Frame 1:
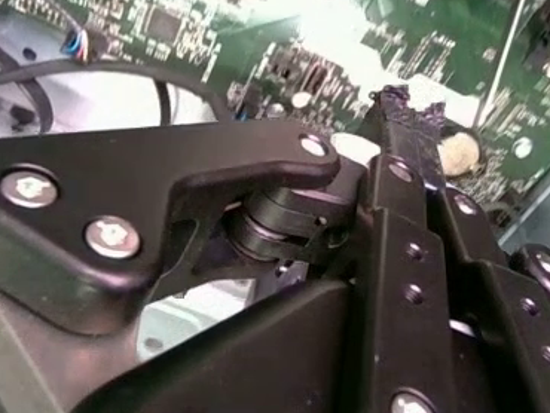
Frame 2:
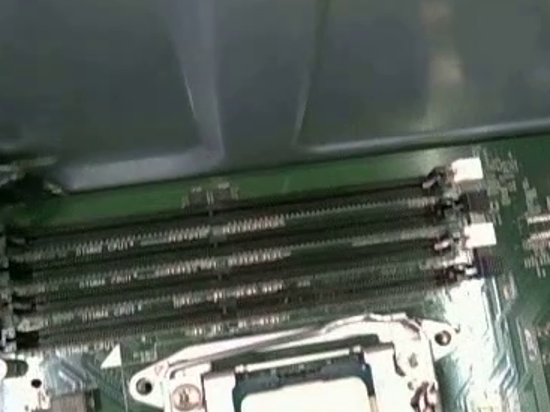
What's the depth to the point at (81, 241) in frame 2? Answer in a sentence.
It's roughly 18.6 centimetres from the lens.
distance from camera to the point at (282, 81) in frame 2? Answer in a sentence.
Its depth is about 14.2 centimetres.
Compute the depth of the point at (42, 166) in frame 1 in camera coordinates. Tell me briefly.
Roughly 7.9 centimetres from the viewpoint.
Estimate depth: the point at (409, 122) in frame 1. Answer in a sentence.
It's 15.5 centimetres away.
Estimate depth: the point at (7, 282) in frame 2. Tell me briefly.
Roughly 17.5 centimetres.
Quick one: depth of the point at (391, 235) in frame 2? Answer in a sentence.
Its depth is about 19.0 centimetres.
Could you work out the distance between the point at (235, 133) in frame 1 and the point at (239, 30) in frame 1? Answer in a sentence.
I'd say 12.3 centimetres.
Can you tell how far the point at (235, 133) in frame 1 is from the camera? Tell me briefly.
Around 10.8 centimetres.
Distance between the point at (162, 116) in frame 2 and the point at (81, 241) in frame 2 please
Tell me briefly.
Estimated: 5.6 centimetres.
